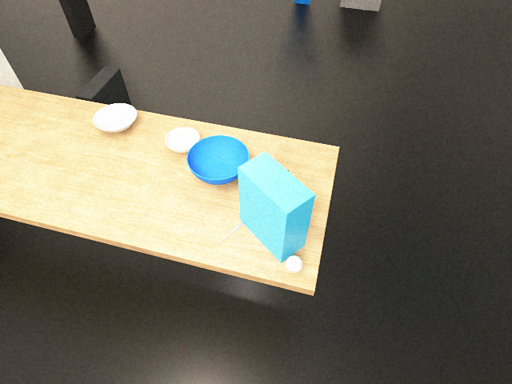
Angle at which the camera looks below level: 51°
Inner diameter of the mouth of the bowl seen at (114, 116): 13.5 cm
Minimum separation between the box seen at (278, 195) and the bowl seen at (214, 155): 8.7 cm
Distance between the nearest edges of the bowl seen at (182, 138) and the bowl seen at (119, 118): 12.7 cm
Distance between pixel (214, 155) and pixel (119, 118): 38.2 cm
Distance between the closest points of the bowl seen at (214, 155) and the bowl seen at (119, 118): 25.0 cm
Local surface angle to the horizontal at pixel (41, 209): 0°
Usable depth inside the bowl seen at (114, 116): 3.6 cm
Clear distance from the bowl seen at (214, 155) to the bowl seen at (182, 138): 3.0 cm
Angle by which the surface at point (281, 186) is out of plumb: 90°
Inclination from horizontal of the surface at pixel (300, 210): 89°
